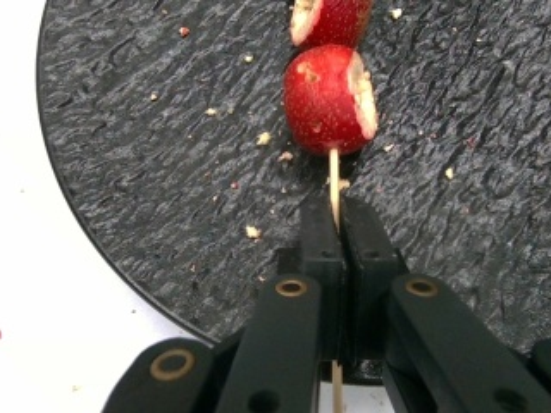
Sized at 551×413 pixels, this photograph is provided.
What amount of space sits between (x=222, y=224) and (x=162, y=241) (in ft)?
0.059

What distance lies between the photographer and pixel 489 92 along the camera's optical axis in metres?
0.125

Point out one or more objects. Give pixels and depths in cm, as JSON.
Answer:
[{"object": "thin wooden skewer", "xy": [333, 176], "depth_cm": 9.5}]

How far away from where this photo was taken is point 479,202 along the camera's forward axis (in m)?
0.115

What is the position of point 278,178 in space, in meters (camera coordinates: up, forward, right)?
(0.009, 0.120, 0.001)

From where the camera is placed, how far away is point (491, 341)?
5.5 cm

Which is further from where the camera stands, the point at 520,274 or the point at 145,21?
the point at 145,21

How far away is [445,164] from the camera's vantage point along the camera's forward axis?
120 mm

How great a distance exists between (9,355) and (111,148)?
7.5 centimetres

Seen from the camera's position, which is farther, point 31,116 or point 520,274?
point 31,116

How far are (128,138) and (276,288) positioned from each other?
0.075 meters

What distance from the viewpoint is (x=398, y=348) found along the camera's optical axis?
2.74 inches

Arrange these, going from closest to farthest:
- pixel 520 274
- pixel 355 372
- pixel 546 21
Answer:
pixel 355 372 → pixel 520 274 → pixel 546 21

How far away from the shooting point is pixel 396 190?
4.66 inches

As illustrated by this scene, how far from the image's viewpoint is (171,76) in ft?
0.417

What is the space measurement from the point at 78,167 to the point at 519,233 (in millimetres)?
134

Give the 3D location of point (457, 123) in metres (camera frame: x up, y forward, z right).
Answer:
(0.028, 0.123, 0.062)

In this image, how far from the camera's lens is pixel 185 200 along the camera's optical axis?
0.115 metres
